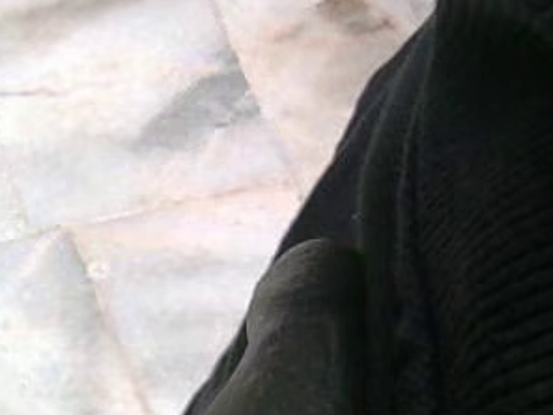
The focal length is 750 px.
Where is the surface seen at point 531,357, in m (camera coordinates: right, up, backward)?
(0.020, -0.012, -0.055)

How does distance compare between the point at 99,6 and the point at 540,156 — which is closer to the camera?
the point at 540,156

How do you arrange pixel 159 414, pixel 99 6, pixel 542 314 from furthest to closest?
pixel 99 6 > pixel 159 414 > pixel 542 314

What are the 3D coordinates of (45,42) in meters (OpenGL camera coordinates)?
(-0.274, 0.197, -0.971)

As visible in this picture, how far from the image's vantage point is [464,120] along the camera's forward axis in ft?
0.207

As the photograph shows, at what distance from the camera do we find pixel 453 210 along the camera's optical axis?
0.065 meters

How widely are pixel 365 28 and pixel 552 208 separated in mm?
1109

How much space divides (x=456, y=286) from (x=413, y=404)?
1.1cm

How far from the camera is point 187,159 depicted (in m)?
0.936

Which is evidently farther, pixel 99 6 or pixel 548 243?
pixel 99 6

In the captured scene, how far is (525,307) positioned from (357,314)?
2.0 centimetres

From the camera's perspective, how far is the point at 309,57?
1068 mm

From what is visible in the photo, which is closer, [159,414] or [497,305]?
[497,305]

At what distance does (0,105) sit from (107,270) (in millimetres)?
235

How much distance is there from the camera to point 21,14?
98.5 cm

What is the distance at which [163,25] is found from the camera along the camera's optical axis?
103.0cm

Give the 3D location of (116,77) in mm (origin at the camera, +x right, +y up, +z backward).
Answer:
(-191, 156, -969)

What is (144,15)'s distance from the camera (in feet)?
3.376

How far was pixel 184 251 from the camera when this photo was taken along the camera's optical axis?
87.2 cm

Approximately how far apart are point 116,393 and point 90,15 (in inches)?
19.40

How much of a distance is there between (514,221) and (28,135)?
2.944ft

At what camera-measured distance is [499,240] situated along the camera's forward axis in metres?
0.059

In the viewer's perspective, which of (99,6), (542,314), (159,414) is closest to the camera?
(542,314)
